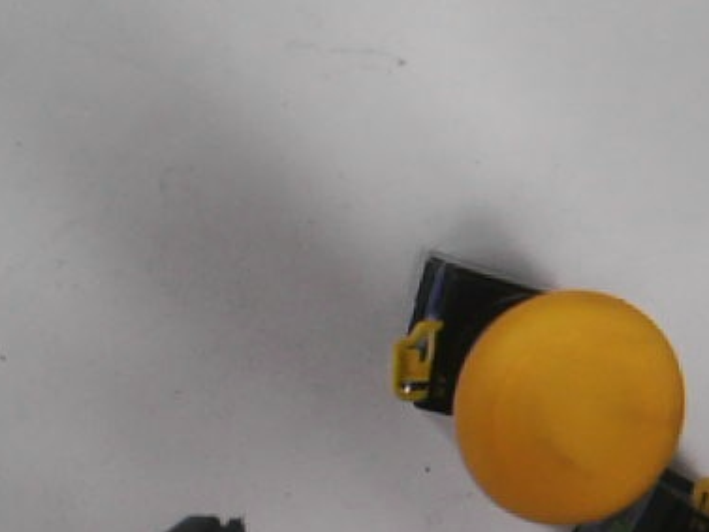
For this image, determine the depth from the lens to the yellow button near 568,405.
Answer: 14.6 centimeters
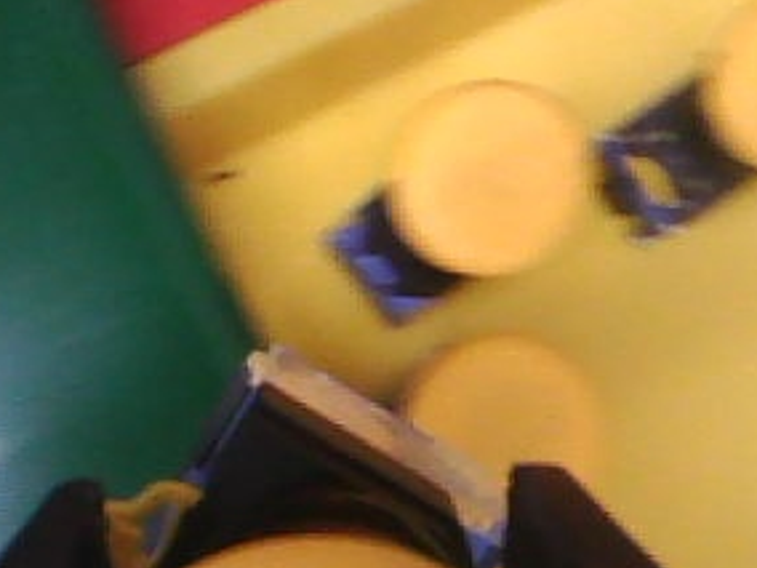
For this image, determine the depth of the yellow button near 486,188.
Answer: 24.4 centimeters
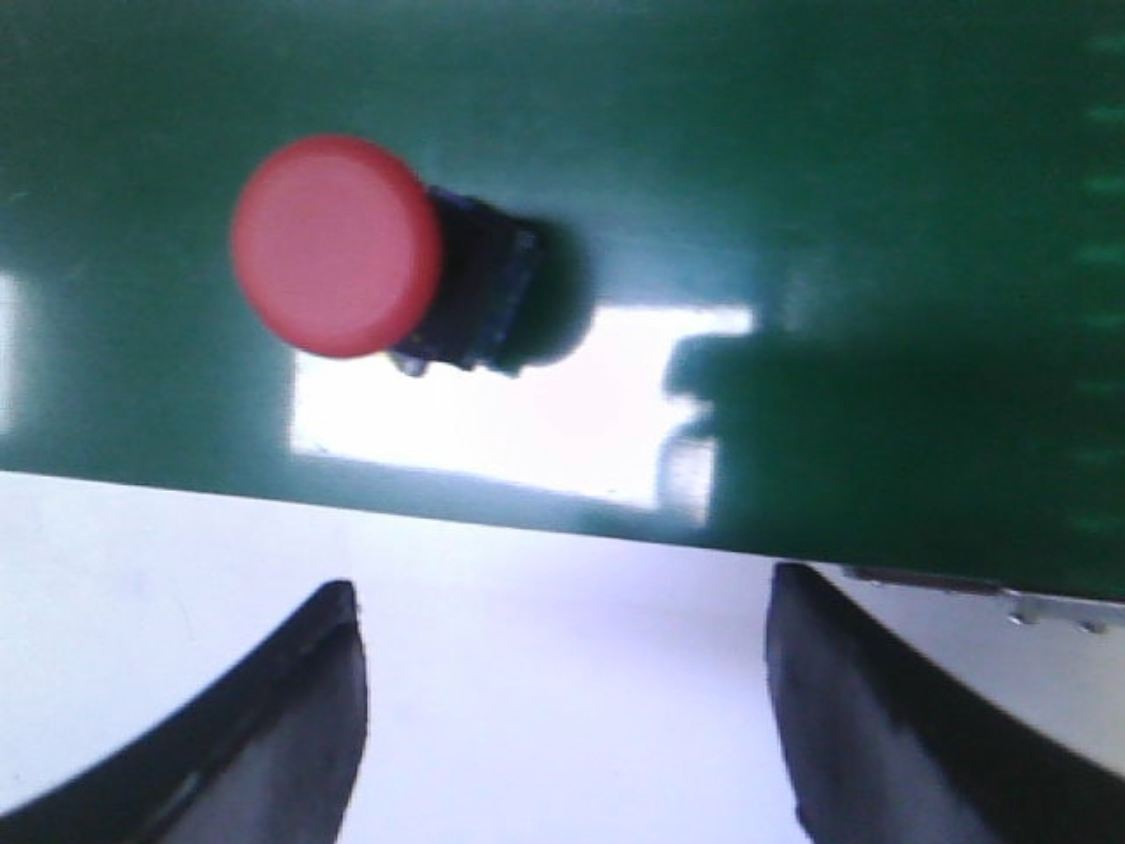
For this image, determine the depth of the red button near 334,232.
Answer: 15.4 centimeters
